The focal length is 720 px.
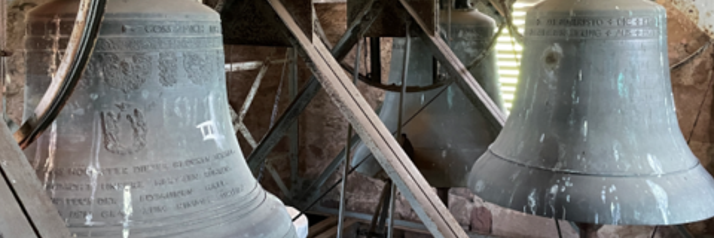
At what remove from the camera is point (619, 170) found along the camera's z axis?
1.66 m

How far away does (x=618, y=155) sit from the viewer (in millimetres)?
1674

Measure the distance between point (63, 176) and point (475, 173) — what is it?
1.07 m

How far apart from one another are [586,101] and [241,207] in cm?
90

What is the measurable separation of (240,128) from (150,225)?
10.3 feet

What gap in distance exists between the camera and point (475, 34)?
3.03 metres

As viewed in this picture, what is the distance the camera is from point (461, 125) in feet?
9.60

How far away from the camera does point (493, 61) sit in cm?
311

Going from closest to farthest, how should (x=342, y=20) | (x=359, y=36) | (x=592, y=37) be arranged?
(x=592, y=37), (x=359, y=36), (x=342, y=20)

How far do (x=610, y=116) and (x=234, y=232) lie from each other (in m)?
0.96

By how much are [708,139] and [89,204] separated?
384 centimetres

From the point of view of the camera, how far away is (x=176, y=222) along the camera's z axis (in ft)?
3.83

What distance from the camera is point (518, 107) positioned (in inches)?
74.5

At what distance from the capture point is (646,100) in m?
1.71

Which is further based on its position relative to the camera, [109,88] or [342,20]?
[342,20]

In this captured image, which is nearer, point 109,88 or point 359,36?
point 109,88

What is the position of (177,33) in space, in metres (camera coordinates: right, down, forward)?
(-0.30, -0.14, 1.21)

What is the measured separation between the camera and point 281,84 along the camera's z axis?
4851 mm

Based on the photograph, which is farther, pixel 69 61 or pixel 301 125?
pixel 301 125

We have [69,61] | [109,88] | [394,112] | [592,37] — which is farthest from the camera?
[394,112]

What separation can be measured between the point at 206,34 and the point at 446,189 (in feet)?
7.23

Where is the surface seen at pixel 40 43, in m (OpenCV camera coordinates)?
(-0.53, -0.13, 1.20)

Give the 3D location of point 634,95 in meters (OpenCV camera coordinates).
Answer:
(0.65, -0.05, 1.70)
